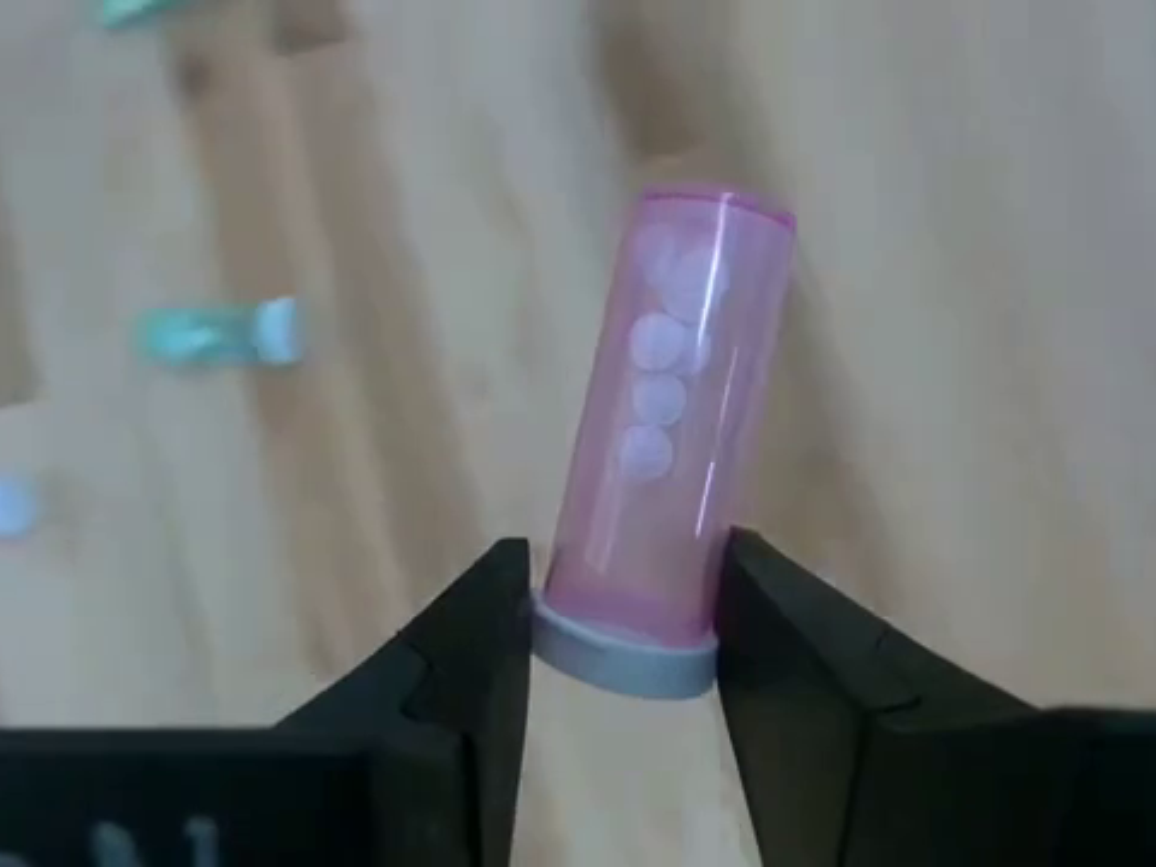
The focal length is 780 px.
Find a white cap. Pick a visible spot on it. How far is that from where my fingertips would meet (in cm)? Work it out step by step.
Where the fingertips would meet: pixel (613, 571), depth ~ 10.9 cm
White cap: pixel (6, 502), depth ~ 31.5 cm
Forward = object depth - fingertip depth = 31.5 - 10.9 = 20.6 cm
Right of the fingertips ~ -22.7 cm
Down from the fingertips ~ 0.7 cm
Distance = sqrt(forward**2 + right**2 + down**2) = sqrt(20.6**2 + (-22.7)**2 + 0.7**2) = 30.7 cm
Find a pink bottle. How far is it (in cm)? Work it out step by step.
Location: (702, 280)
Edges: (616, 688), (710, 189)
Span in the image = sqrt((710 - 616)**2 + (688 - 189)**2) = 508 px
True span ~ 6.9 cm
Distance from the camera = focal length * true span / span in the image = 780 * 6.9 / 508 = 10.6 cm
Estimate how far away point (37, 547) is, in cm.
33.0
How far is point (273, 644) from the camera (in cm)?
32.4
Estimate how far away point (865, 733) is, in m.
0.06
